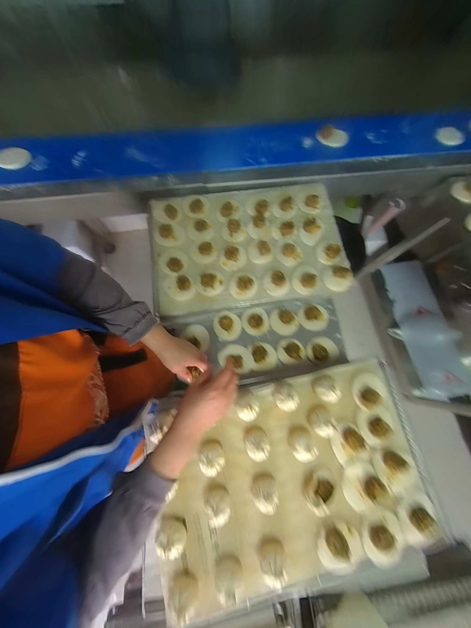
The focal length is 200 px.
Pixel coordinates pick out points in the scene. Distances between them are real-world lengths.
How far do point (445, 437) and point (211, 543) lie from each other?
1523 mm

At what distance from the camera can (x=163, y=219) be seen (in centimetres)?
65.6

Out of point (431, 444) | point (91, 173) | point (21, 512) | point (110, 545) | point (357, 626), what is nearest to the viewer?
point (21, 512)

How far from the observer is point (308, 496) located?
16.84 inches

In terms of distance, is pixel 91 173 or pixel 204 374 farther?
pixel 91 173

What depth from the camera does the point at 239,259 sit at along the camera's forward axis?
633 mm

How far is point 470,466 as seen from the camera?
1124 mm

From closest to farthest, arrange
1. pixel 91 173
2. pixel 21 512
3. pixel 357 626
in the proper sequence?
pixel 21 512, pixel 357 626, pixel 91 173

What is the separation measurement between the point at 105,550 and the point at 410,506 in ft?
1.955

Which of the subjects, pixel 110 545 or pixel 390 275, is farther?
pixel 390 275

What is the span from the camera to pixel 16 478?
0.470 ft

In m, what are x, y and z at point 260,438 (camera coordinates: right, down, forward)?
(0.055, 0.275, 0.445)

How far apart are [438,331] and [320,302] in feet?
4.021

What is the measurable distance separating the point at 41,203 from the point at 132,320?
2.300ft

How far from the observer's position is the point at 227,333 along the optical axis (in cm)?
60.6

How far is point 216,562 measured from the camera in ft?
1.353

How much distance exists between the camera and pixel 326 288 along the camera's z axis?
63.2cm

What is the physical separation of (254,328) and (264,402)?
207mm

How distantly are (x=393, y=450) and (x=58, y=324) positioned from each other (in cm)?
68.2

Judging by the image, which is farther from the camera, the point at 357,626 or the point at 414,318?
the point at 414,318

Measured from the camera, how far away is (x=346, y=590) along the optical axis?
41.4cm

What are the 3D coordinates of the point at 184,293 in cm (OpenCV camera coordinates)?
(-15.1, -6.1, 60.2)

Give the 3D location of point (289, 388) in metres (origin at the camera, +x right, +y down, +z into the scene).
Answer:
(0.124, 0.173, 0.468)
